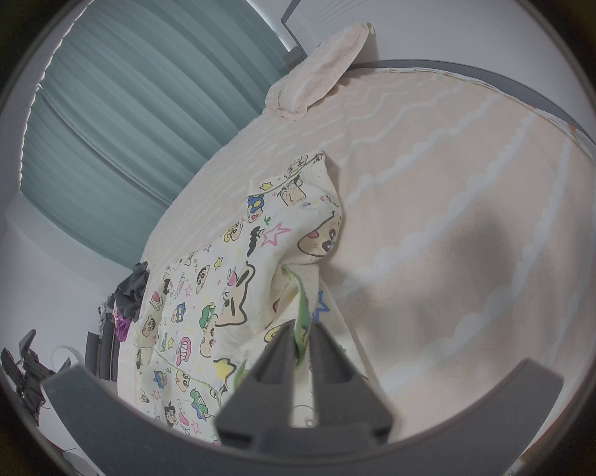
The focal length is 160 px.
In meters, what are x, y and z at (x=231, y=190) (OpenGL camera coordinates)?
(-0.170, 0.122, -0.387)

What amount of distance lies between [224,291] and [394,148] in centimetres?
28.4

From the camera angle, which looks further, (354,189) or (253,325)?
(354,189)

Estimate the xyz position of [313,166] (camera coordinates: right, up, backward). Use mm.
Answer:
(21, 100, -214)

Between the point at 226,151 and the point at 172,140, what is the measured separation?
79.7 cm

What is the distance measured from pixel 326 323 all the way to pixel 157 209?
6.698 feet

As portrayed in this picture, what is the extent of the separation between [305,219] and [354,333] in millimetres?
98

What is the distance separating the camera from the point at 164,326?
0.270 m

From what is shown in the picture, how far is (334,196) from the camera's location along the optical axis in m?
0.175

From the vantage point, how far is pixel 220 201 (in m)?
0.393

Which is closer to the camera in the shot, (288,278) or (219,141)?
(288,278)

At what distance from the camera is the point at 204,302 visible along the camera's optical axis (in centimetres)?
22.4

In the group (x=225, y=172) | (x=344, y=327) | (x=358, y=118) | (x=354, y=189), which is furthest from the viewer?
(x=225, y=172)

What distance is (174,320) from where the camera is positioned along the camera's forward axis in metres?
0.253

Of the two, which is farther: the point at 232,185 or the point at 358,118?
the point at 232,185

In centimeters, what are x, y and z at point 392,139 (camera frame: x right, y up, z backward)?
(12.3, 12.8, -17.3)

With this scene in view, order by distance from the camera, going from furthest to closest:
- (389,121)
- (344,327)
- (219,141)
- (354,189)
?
1. (219,141)
2. (389,121)
3. (354,189)
4. (344,327)

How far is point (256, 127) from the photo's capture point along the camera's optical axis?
66.8 centimetres

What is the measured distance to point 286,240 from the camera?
12.6 centimetres

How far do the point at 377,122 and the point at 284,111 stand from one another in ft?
1.475

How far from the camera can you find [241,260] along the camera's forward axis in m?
0.212

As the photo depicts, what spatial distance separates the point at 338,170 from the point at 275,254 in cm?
14.9

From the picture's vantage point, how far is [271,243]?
0.404 ft
